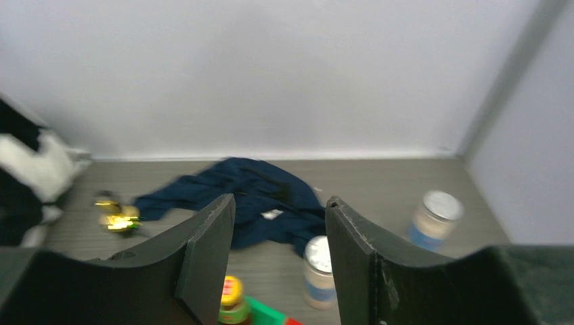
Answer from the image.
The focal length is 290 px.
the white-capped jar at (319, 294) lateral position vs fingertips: 6.1 cm right.
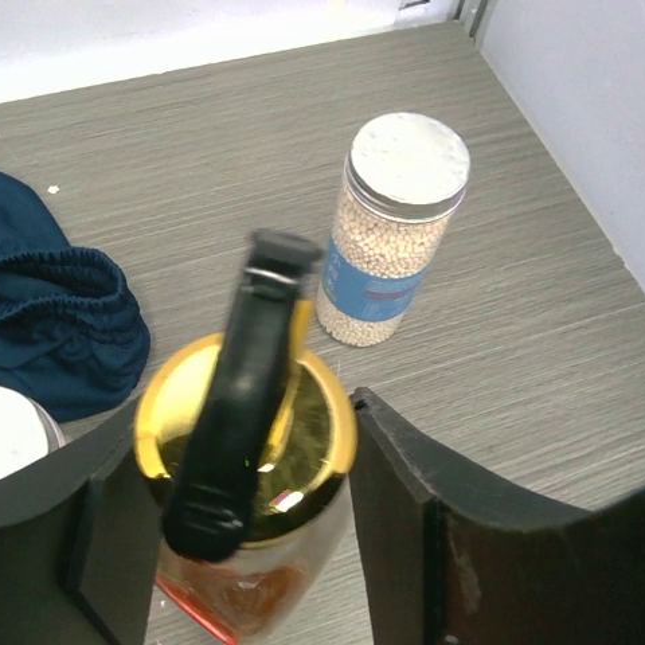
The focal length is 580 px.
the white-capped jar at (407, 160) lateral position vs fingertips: 6.8 cm right.
